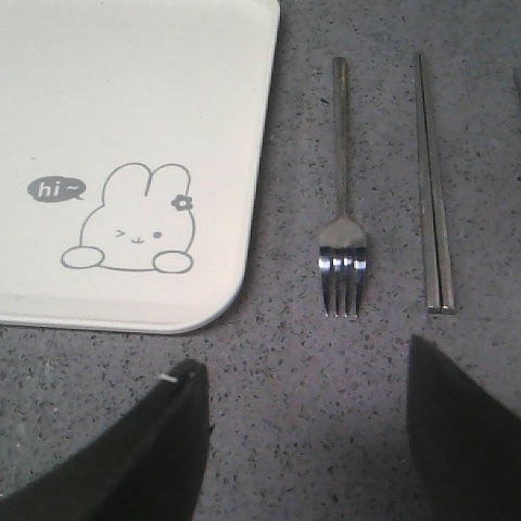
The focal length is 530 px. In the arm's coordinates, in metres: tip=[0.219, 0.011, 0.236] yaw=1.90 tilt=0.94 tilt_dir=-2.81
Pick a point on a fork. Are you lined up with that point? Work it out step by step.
Fork: at (341, 239)
Going straight down, the gripper lands at: (316, 492)
Error right in the picture ≈ 0.015 m
Error up in the picture ≈ 0.118 m
Picture right, in the arm's axes = (cos(yaw), sin(yaw)) = (cos(1.90), sin(1.90)) = (-0.323, 0.946)
Picture up, in the arm's axes = (-sin(yaw), cos(yaw)) = (-0.946, -0.323)
Move = error right × picture right + error up × picture up = 0.015 × (-0.323, 0.946) + 0.118 × (-0.946, -0.323) = (-0.116, -0.024) m
Target = tip + move = (0.219, 0.011) + (-0.116, -0.024) = (0.103, -0.013) m
Distance to move = √((-0.116)² + (-0.024)²) = 0.118 m
Lined up (within 0.02 m)? 0.118 ≥ 0.02, so no
